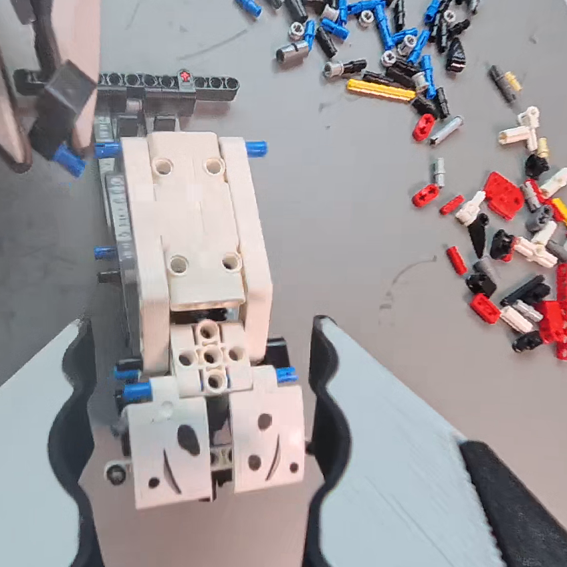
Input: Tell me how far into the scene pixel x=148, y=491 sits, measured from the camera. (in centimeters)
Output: 14.9 centimeters
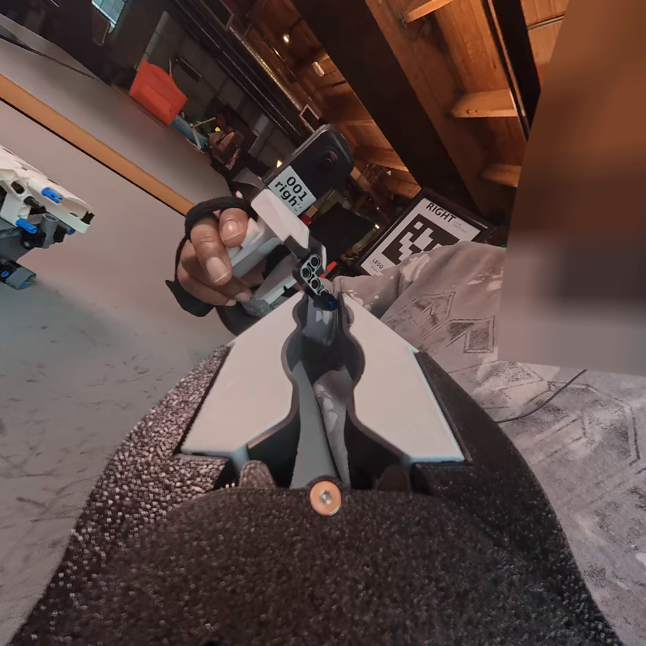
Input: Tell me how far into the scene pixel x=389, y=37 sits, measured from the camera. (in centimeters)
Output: 314.6 centimeters
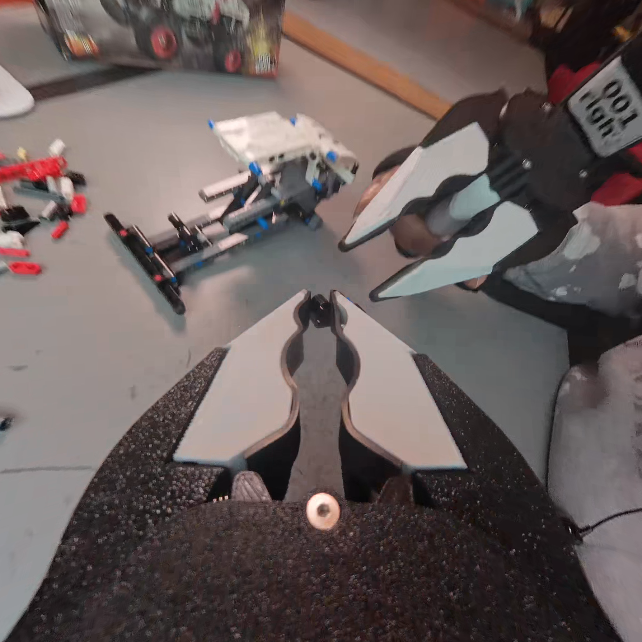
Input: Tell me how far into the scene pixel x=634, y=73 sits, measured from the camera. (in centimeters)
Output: 13.5 centimeters
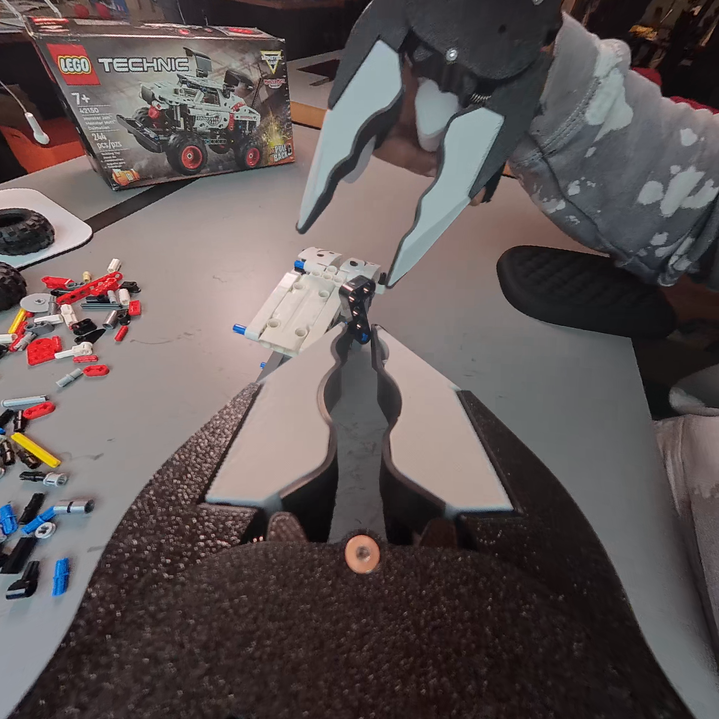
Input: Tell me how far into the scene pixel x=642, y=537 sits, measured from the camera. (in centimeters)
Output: 19.6 centimeters
